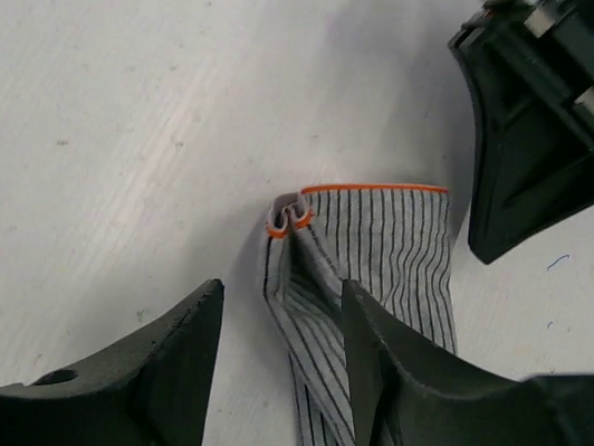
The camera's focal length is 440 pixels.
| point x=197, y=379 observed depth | 11.0 cm |
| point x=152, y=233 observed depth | 21.4 cm |
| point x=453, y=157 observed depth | 28.0 cm |
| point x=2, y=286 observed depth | 19.1 cm |
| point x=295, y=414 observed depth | 22.8 cm |
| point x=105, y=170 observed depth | 21.0 cm |
